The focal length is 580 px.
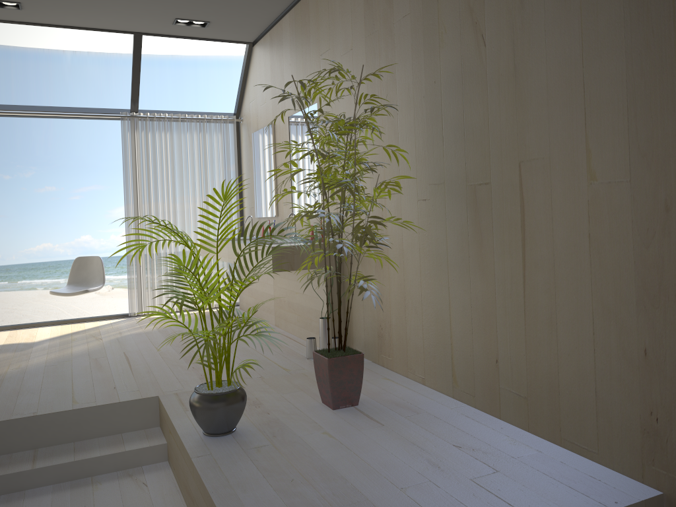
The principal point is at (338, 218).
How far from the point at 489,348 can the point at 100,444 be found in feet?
6.71

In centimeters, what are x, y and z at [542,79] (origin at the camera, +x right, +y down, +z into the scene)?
(83, -56, 238)

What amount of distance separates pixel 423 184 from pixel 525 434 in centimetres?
135

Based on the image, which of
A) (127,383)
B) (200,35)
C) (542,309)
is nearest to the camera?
(542,309)

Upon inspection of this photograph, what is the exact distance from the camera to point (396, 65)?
3.41 m

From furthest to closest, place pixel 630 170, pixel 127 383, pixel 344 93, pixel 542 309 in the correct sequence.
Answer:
pixel 344 93 → pixel 127 383 → pixel 542 309 → pixel 630 170

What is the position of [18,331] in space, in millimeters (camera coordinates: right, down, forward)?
(-3007, 1061, 5506)

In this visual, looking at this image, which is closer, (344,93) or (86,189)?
(344,93)

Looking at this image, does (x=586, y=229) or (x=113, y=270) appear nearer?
(x=586, y=229)

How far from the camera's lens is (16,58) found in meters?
14.7

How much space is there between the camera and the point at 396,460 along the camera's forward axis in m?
2.29

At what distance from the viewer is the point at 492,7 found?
2.64m

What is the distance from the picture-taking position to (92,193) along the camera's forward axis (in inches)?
605

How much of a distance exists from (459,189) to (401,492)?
4.79 ft

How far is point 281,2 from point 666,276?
386 cm

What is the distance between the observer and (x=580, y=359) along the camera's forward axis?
2254 mm

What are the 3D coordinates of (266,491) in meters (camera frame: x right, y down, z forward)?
(-0.25, 0.97, 2.07)

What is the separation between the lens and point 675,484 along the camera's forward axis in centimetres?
192

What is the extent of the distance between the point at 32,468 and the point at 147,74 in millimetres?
14477

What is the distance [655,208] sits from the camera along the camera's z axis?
1939 millimetres

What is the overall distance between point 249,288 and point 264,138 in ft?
5.03

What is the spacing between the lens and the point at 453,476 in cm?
213

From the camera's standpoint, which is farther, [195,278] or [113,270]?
[113,270]
